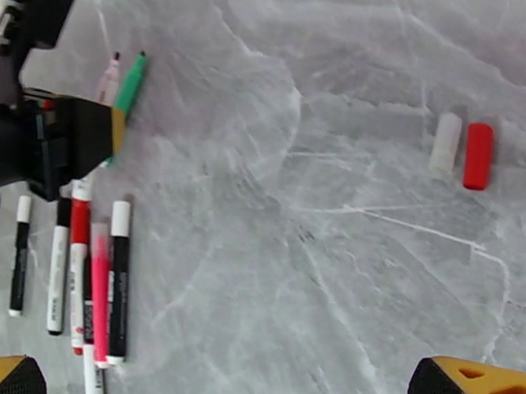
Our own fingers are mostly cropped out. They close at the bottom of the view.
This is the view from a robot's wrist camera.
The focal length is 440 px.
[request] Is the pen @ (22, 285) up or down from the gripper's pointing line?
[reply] Down.
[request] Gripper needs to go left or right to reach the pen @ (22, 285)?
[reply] Left.
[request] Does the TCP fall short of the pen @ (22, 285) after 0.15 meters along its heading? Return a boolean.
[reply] True
